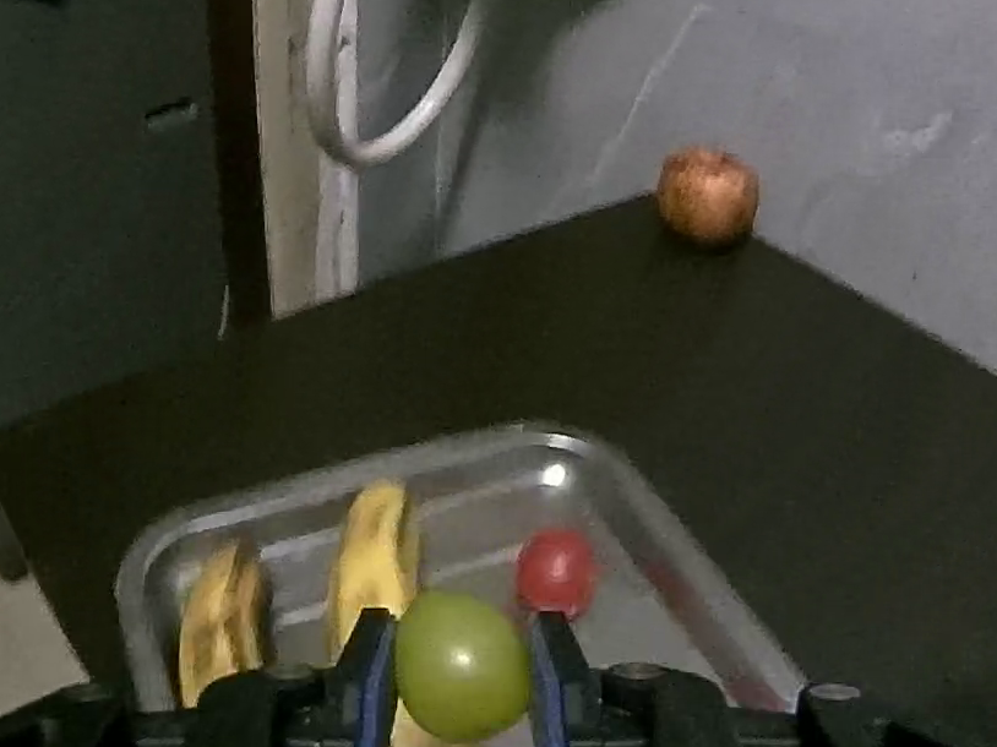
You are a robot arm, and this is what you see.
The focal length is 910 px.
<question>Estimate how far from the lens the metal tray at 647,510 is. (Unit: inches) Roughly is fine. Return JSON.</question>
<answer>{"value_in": 14}</answer>
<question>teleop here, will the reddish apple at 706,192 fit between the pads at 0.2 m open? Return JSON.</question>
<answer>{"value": true}</answer>
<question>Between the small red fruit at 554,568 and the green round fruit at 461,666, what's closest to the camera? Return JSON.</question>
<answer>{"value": "green round fruit"}</answer>
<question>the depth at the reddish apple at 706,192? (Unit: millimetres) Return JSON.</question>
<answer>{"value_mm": 523}</answer>
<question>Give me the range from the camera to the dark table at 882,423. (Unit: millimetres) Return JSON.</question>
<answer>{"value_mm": 428}</answer>
